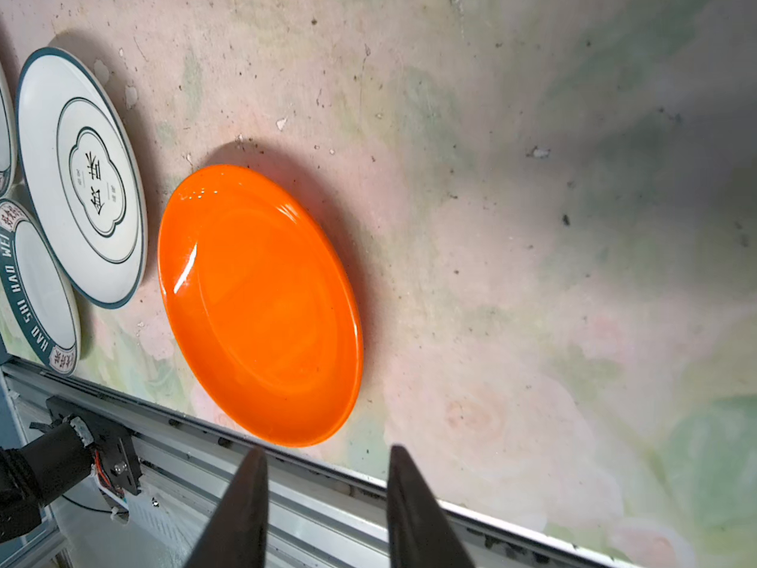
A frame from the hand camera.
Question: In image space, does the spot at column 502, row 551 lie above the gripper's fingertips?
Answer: No

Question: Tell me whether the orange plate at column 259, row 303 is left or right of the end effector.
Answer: Left

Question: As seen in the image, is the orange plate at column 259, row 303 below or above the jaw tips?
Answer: Above

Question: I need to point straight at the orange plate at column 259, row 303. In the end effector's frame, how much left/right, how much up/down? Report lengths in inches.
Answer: 1.3 inches to the left; 2.0 inches down

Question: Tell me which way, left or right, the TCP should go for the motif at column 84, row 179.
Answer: Left

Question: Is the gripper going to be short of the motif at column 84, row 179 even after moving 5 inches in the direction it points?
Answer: Yes

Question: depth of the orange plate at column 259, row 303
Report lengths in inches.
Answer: 9.3 inches

